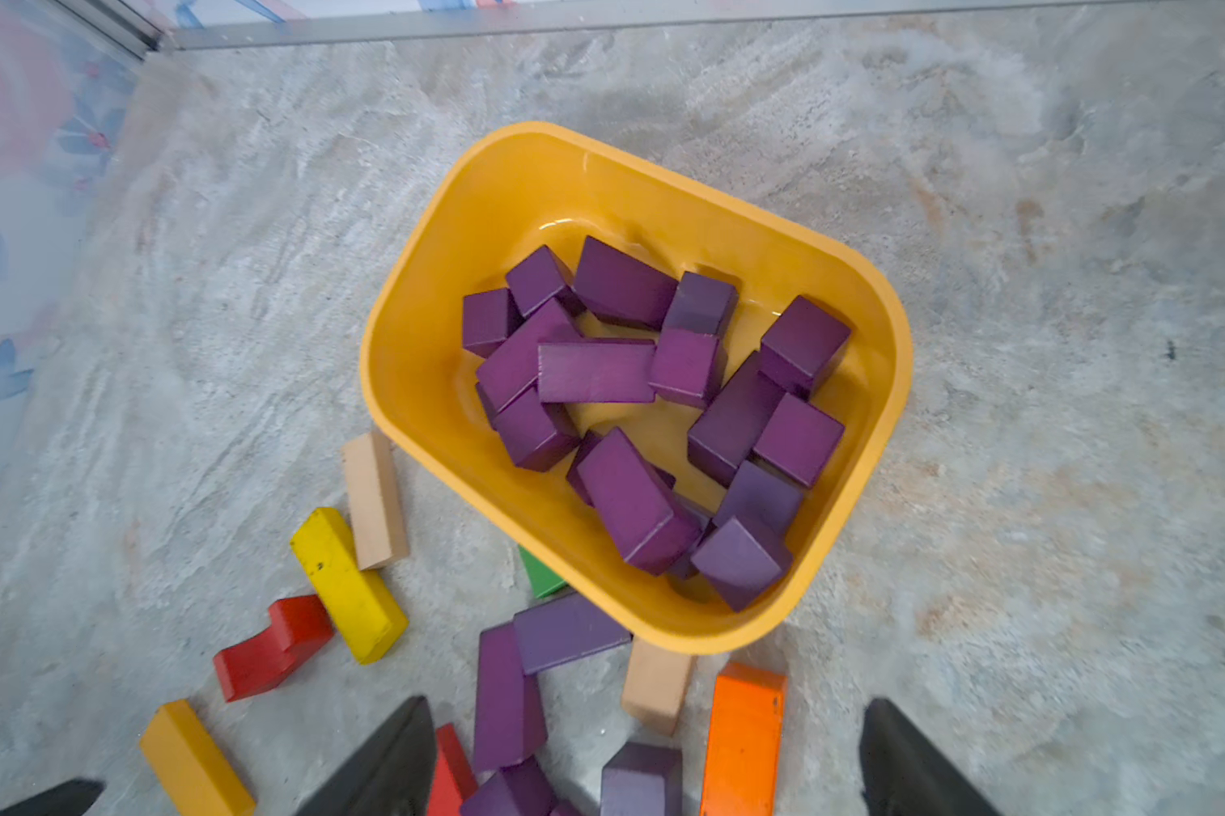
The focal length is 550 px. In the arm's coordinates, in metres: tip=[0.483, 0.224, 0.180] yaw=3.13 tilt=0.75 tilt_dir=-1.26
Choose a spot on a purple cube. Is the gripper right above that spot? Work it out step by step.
Purple cube: pixel (626, 290)
Where the gripper would land: (744, 647)
Error right in the image ≈ -0.059 m
Error up in the image ≈ 0.148 m
Image right, in the arm's axes = (cos(yaw), sin(yaw)) = (cos(3.13), sin(3.13)) = (-1.000, 0.012)
Image up, in the arm's axes = (-sin(yaw), cos(yaw)) = (-0.012, -1.000)
Move = error right × image right + error up × image up = -0.059 × (-1.000, 0.012) + 0.148 × (-0.012, -1.000) = (0.057, -0.149) m
Target = tip + move = (0.483, 0.224) + (0.057, -0.149) = (0.540, 0.075) m
Distance to move = √(0.057² + (-0.149)²) = 0.160 m
Lined up (within 0.02 m)? 0.160 ≥ 0.02, so no
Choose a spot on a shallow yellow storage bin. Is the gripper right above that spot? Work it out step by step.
Shallow yellow storage bin: pixel (540, 186)
Where the gripper would land: (744, 647)
Error right in the image ≈ -0.106 m
Error up in the image ≈ 0.209 m
Image right, in the arm's axes = (cos(yaw), sin(yaw)) = (cos(3.13), sin(3.13)) = (-1.000, 0.012)
Image up, in the arm's axes = (-sin(yaw), cos(yaw)) = (-0.012, -1.000)
Move = error right × image right + error up × image up = -0.106 × (-1.000, 0.012) + 0.209 × (-0.012, -1.000) = (0.103, -0.210) m
Target = tip + move = (0.483, 0.224) + (0.103, -0.210) = (0.586, 0.014) m
Distance to move = √(0.103² + (-0.210)²) = 0.234 m
Lined up (within 0.02 m)? 0.234 ≥ 0.02, so no
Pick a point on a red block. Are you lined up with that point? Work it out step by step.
Red block: pixel (254, 665)
Where the gripper would land: (744, 647)
Error right in the image ≈ -0.285 m
Error up in the image ≈ -0.027 m
Image right, in the arm's axes = (cos(yaw), sin(yaw)) = (cos(3.13), sin(3.13)) = (-1.000, 0.012)
Image up, in the arm's axes = (-sin(yaw), cos(yaw)) = (-0.012, -1.000)
Move = error right × image right + error up × image up = -0.285 × (-1.000, 0.012) + (-0.027) × (-0.012, -1.000) = (0.285, 0.024) m
Target = tip + move = (0.483, 0.224) + (0.285, 0.024) = (0.768, 0.248) m
Distance to move = √(0.285² + 0.024²) = 0.286 m
Lined up (within 0.02 m)? 0.286 ≥ 0.02, so no
